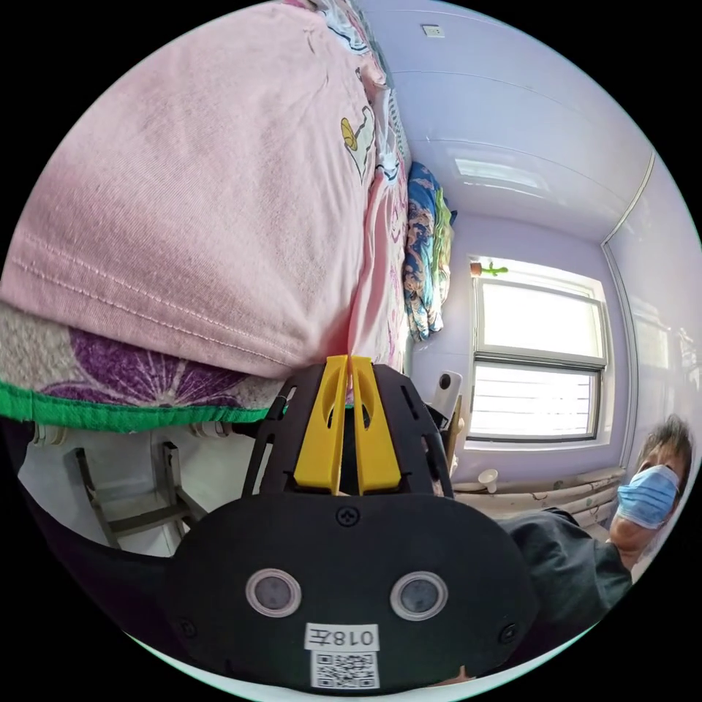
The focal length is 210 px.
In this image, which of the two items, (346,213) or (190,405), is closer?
(190,405)

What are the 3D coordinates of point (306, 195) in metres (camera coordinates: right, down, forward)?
(-0.032, -0.112, 0.115)

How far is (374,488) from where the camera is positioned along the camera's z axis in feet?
0.198

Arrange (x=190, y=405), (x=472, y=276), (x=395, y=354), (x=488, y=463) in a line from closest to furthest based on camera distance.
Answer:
(x=190, y=405) → (x=395, y=354) → (x=488, y=463) → (x=472, y=276)

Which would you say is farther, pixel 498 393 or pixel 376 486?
pixel 498 393

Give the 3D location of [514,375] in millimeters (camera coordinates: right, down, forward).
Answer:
(1468, 168, 1533)

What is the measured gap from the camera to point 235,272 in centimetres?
8.2

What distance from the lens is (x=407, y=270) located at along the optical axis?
2.964ft

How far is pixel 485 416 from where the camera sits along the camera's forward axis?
1584mm

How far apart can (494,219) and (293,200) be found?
2408mm

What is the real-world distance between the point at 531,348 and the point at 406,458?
2.004m

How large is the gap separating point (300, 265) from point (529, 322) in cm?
204.7

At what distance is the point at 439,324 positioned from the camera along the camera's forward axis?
1383 millimetres

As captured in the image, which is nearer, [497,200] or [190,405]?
[190,405]

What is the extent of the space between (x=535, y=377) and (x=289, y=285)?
2.186m

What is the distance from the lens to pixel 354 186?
0.202 meters

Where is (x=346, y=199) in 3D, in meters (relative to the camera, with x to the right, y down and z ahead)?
(-0.007, -0.160, 0.174)

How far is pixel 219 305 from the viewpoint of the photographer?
0.080 meters

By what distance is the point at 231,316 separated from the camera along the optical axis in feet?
0.291

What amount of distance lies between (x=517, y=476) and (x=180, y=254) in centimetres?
204.4

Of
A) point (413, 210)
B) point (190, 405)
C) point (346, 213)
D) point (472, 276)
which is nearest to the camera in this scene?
point (190, 405)

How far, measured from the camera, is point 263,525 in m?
0.042

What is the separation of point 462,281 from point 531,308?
71.0cm
